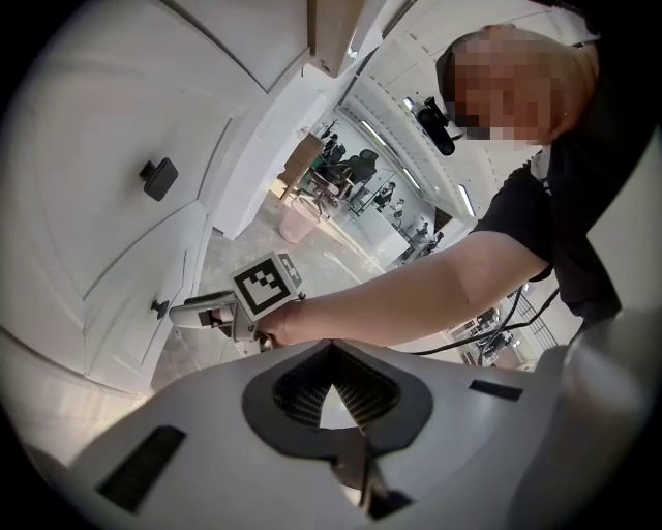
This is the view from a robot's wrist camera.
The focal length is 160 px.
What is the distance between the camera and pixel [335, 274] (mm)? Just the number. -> 1433
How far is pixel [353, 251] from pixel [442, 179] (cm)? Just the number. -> 470.1
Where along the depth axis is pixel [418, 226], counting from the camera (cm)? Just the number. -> 538.4
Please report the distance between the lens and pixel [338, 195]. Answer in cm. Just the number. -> 202.6
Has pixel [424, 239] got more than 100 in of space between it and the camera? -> yes
